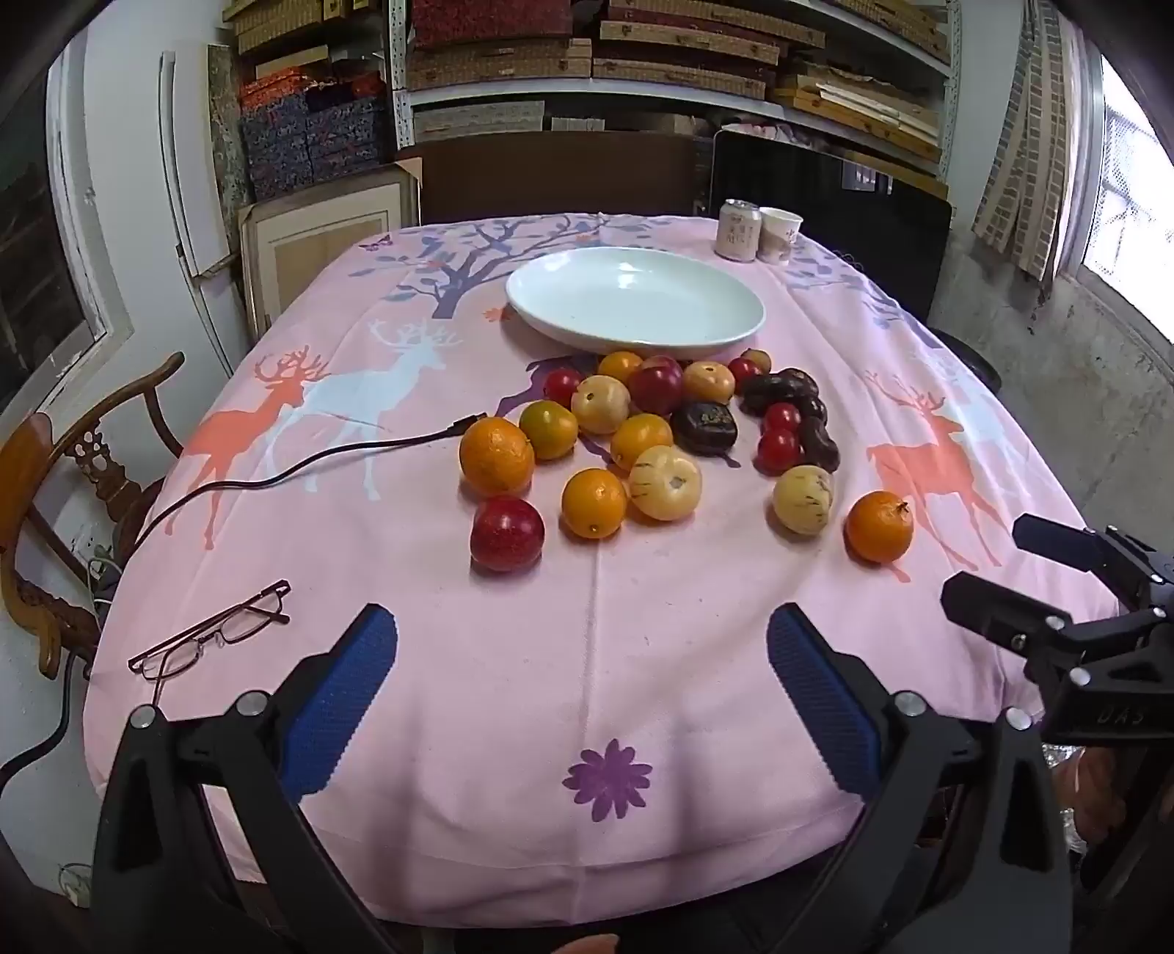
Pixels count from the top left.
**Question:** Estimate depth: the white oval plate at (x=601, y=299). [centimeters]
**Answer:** 45.3

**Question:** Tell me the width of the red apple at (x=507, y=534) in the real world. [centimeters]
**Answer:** 3.6

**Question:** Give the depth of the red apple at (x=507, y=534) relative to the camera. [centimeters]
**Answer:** 21.6

